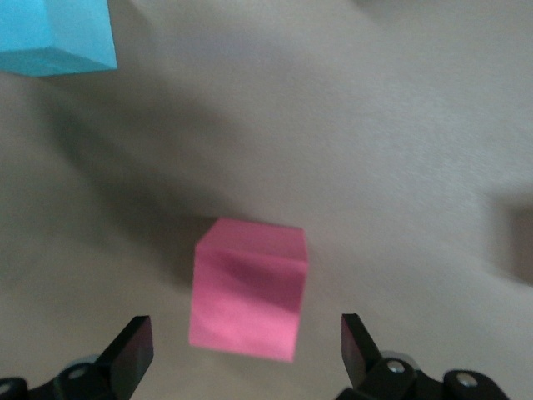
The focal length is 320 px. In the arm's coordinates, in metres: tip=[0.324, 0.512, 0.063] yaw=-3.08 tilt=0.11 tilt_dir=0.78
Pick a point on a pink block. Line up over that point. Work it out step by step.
Pink block: at (251, 264)
Spot straight below the gripper: (248, 314)
Gap right in the picture ≈ 0.002 m
Gap up in the picture ≈ 0.027 m
Picture right, in the arm's axes = (cos(yaw), sin(yaw)) = (cos(-3.08), sin(-3.08)) = (-0.998, -0.062)
Picture up, in the arm's axes = (-sin(yaw), cos(yaw)) = (0.062, -0.998)
Move = gap right × picture right + gap up × picture up = 0.002 × (-0.998, -0.062) + 0.027 × (0.062, -0.998) = (0.000, -0.027) m
New position = tip + move = (0.324, 0.512) + (0.000, -0.027) = (0.324, 0.485) m
Distance to move = √(0.000² + (-0.027)²) = 0.027 m
Lined up to begin with (within 0.02 m)? 0.027 ≥ 0.02, so no
